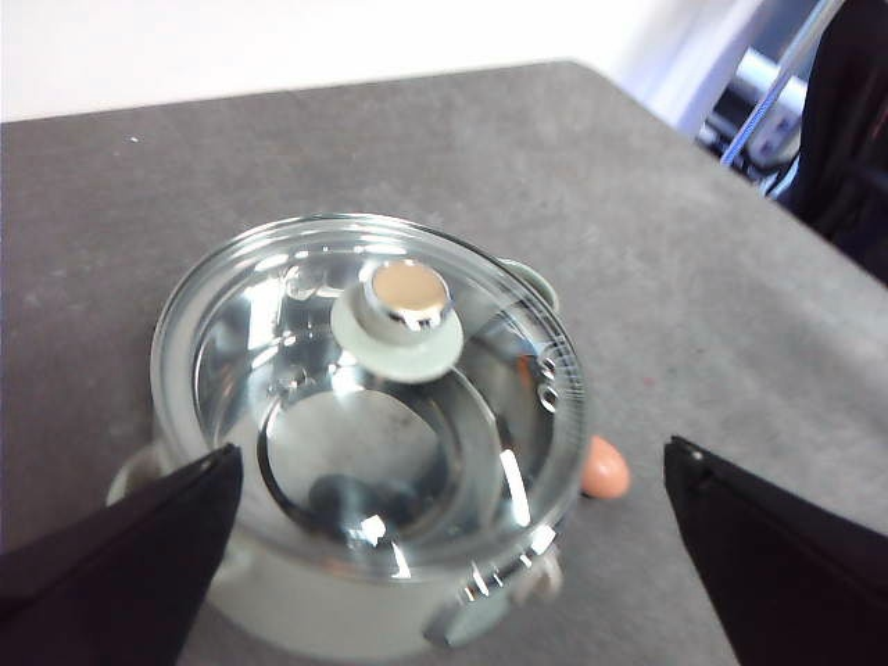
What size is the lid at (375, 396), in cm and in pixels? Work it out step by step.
Actual size ≈ 23.5 cm
Edges: (154, 396), (582, 396)
Size in the image = 582 − 154 = 428 px
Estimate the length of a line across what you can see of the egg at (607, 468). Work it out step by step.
Actual size ≈ 3.9 cm
Edges: (601, 497), (613, 447)
Size in the image = √((613 − 601)² + (497 − 447)²) = 51 px
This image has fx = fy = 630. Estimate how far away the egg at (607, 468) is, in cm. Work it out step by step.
Distance = focal length × actual size ÷ size in the image = 630 × 3.9 ÷ 51 = 48.2 cm
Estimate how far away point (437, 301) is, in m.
0.318
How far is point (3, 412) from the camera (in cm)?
42.5
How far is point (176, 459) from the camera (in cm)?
28.9
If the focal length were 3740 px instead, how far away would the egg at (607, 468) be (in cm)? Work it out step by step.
Distance = focal length × actual size ÷ size in the image = 3740 × 3.9 ÷ 51 = 286.0 cm
